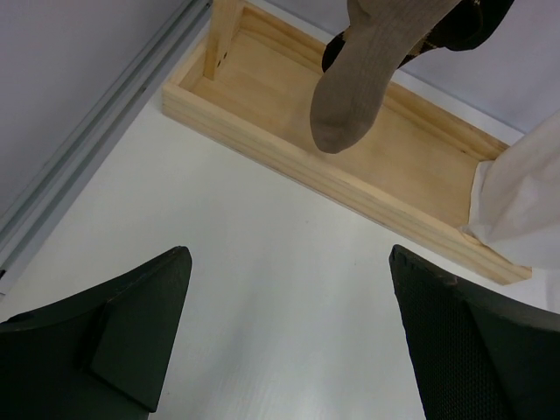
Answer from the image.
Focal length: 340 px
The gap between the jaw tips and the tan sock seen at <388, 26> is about 247 millimetres.
